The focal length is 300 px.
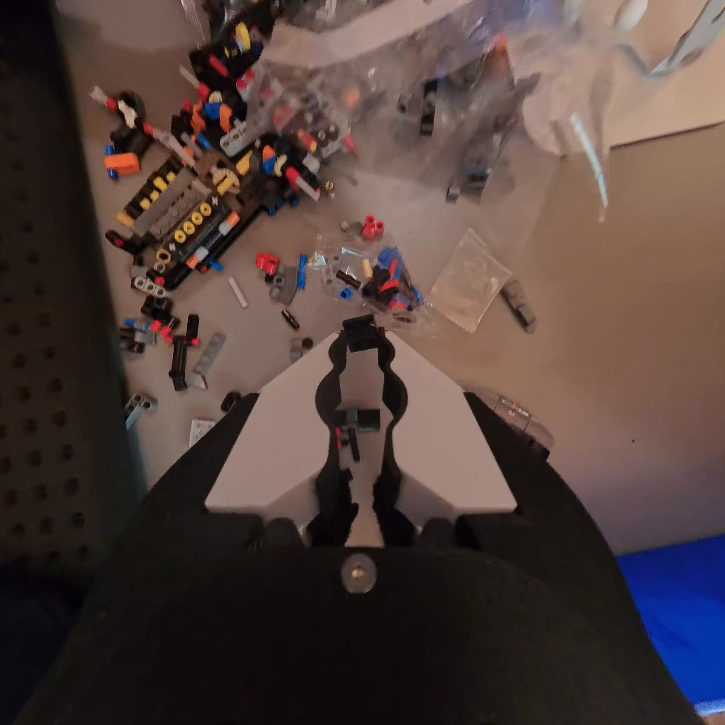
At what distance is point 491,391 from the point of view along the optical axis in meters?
0.220

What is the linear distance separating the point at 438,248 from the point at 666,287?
0.169m

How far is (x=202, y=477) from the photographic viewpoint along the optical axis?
68mm

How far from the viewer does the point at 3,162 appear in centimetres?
20.6

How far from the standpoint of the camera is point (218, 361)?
22.3cm

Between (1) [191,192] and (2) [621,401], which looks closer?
(1) [191,192]

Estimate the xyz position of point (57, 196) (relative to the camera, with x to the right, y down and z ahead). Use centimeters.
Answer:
(-20.8, -11.3, 20.8)

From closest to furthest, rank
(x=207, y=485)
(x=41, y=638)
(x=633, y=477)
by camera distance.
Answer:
(x=207, y=485), (x=41, y=638), (x=633, y=477)

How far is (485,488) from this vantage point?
0.220 ft

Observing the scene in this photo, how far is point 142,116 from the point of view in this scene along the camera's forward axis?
0.227 meters

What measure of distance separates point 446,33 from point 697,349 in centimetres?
27.2

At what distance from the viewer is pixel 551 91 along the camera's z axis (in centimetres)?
22.7

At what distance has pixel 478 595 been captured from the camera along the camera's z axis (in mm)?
47

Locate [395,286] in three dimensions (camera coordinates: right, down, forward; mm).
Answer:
(22, -51, 205)

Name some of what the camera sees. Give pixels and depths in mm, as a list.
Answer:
- empty small bag [471, 280]: 225 mm

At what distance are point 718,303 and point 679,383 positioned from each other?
6.6cm

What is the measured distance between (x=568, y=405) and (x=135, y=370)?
0.315 m

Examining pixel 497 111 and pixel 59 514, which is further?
pixel 497 111
